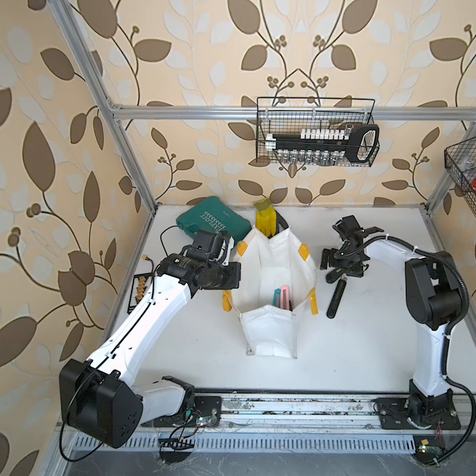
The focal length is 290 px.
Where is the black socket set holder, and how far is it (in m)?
(327, 145), 0.860 m
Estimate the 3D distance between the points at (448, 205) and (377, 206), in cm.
26.6
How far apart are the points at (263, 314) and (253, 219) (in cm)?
53.3
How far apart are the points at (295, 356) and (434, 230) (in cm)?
77.7
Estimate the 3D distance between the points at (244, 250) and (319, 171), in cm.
48.2
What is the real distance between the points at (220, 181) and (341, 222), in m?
0.54
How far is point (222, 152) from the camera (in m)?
1.05
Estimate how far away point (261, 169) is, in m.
1.12
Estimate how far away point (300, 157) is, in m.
0.90
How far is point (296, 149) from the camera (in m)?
0.87
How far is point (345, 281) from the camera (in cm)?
99.8
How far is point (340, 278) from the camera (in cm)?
100.9
